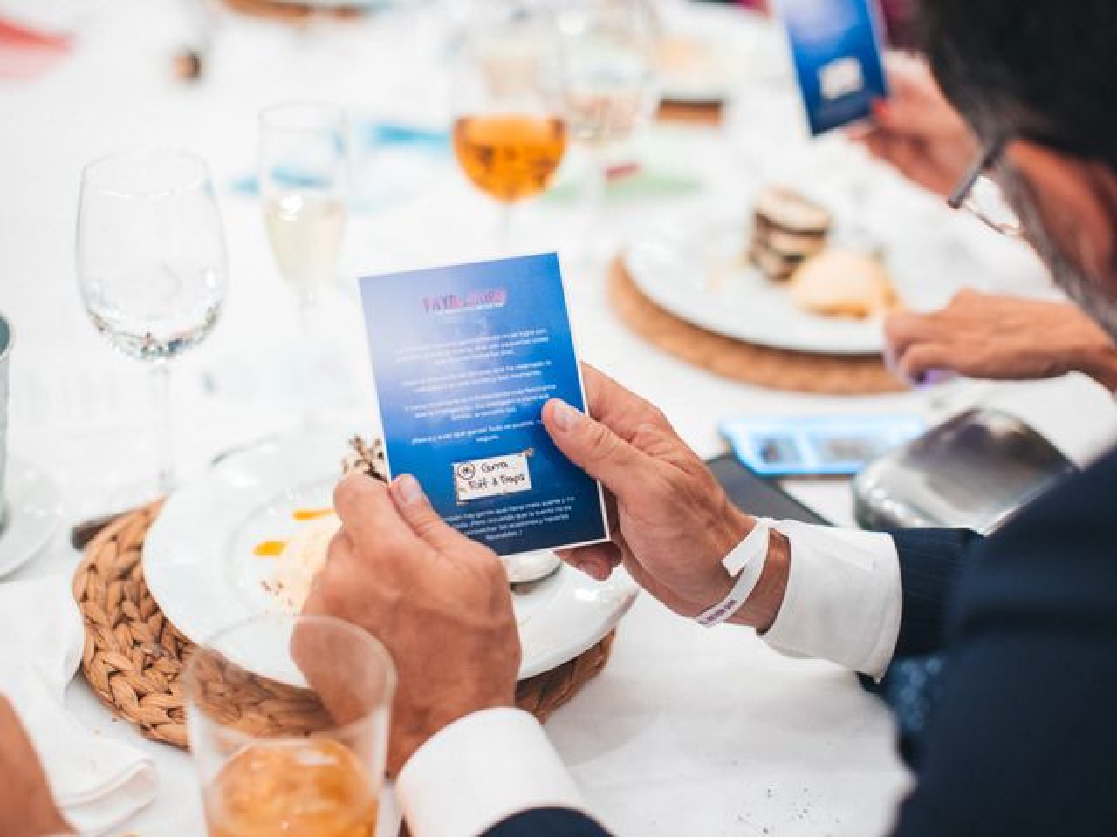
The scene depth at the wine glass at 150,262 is 1163 mm.
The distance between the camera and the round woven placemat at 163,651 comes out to 1082 mm.
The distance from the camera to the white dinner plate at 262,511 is 1189 mm.
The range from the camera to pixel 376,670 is 912 mm.
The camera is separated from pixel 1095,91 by 819 mm.
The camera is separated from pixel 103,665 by 1064 mm.
